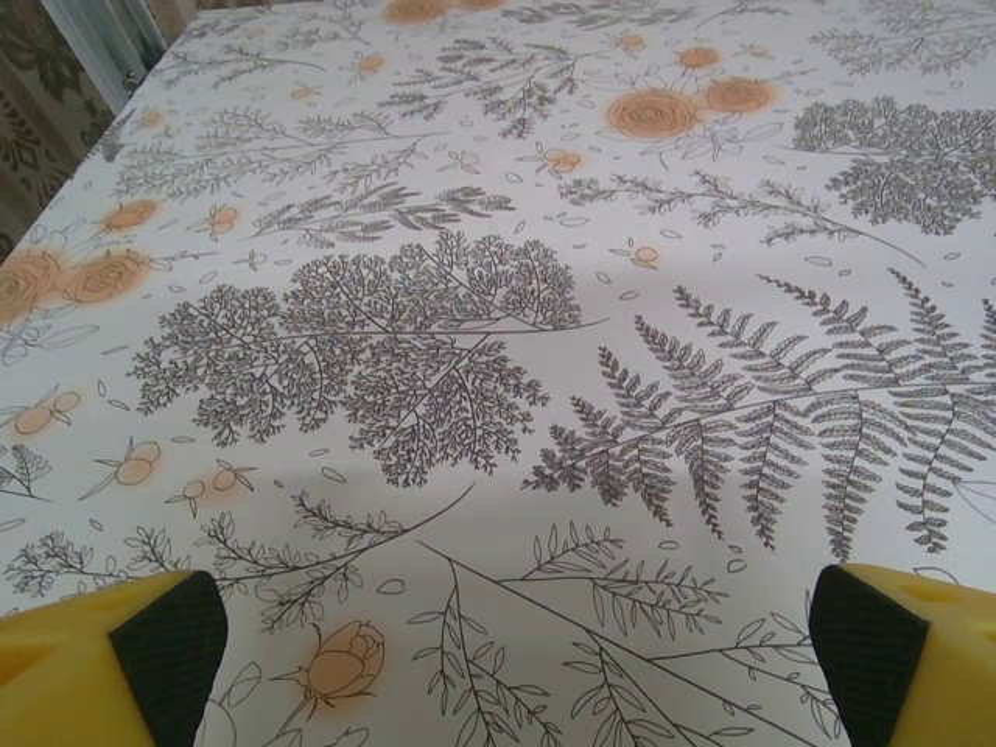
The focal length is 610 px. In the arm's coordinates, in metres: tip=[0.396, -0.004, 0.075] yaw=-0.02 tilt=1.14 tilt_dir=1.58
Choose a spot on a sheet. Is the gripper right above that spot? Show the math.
Sheet: at (514, 335)
Where the gripper would land: (535, 686)
Error right in the image ≈ -0.003 m
Error up in the image ≈ 0.107 m
Image right, in the arm's axes = (cos(yaw), sin(yaw)) = (cos(-0.02), sin(-0.02)) = (1.000, -0.020)
Image up, in the arm's axes = (-sin(yaw), cos(yaw)) = (0.020, 1.000)
Move = error right × image right + error up × image up = -0.003 × (1.000, -0.020) + 0.107 × (0.020, 1.000) = (-0.001, 0.107) m
Goal = tip + move = (0.396, -0.004) + (-0.001, 0.107) = (0.395, 0.103) m
Length of the move = √((-0.001)² + 0.107²) = 0.107 m
Lined up (within 0.02 m)? 0.107 ≥ 0.02, so no
